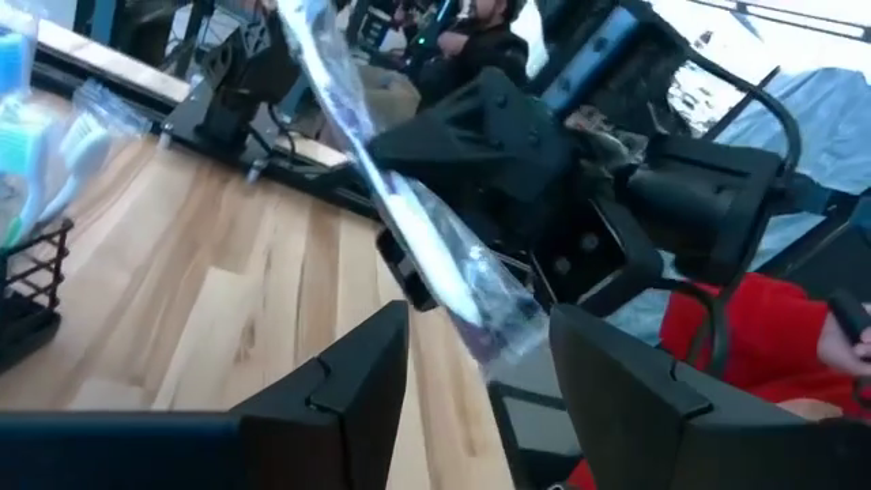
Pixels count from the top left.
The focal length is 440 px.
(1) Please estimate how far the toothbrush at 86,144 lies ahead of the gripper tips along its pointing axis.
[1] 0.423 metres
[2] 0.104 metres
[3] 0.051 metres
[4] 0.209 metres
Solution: [2]
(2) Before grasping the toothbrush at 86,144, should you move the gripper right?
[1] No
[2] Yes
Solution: [1]
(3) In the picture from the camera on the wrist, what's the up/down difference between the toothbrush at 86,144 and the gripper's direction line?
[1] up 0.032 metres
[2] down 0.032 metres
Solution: [1]
